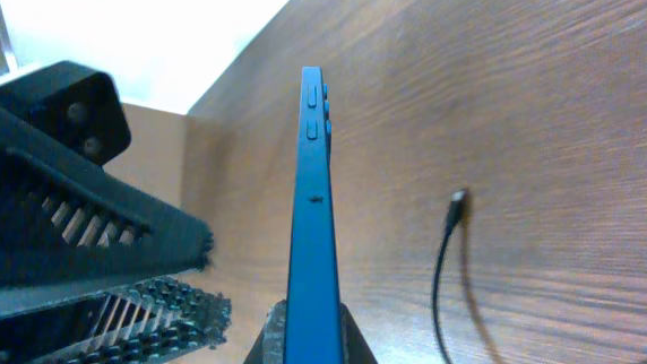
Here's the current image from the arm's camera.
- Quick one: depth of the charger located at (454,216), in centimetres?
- 27.3 cm
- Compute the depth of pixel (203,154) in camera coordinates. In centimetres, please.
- 82.4 cm
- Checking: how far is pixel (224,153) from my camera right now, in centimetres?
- 71.2 cm
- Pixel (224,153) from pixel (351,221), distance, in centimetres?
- 41.4 cm
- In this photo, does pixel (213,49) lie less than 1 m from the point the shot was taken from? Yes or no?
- Yes
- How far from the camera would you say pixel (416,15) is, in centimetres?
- 33.7 cm
